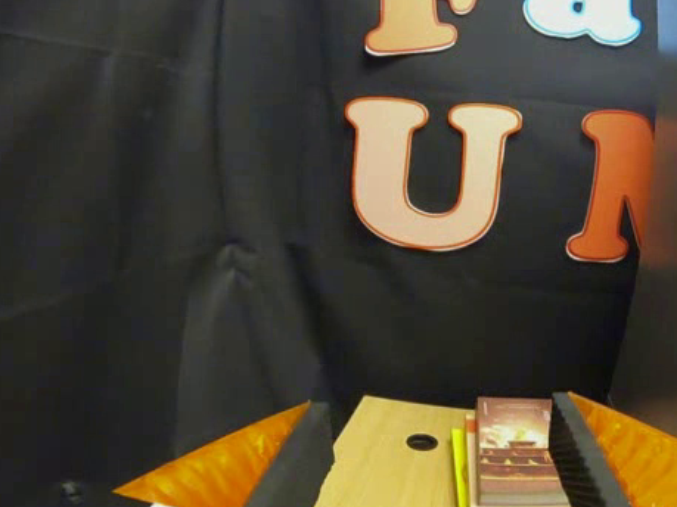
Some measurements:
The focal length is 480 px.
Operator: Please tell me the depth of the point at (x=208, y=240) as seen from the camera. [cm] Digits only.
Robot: 91.0
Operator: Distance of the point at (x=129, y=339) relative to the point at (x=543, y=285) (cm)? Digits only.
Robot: 72.4
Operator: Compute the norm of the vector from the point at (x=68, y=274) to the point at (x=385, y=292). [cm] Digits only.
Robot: 58.1
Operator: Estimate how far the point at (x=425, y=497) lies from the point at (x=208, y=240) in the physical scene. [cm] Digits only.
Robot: 64.7
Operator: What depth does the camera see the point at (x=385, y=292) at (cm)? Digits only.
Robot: 92.2
